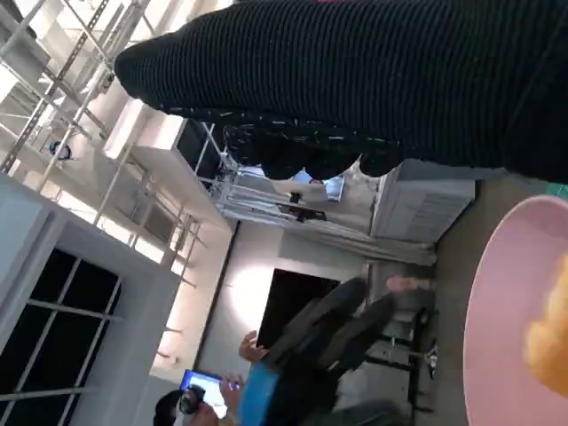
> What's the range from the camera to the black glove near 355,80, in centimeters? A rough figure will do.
8
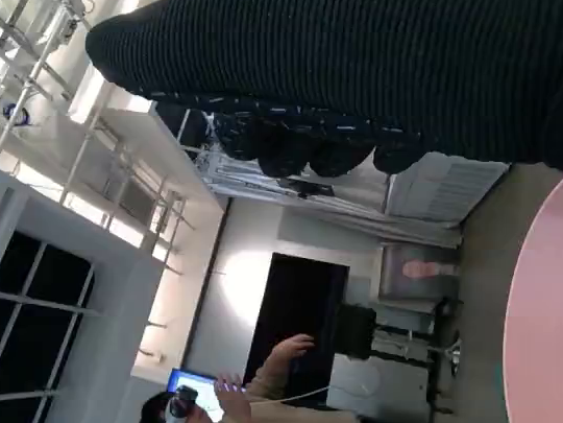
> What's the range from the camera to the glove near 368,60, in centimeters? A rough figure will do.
8
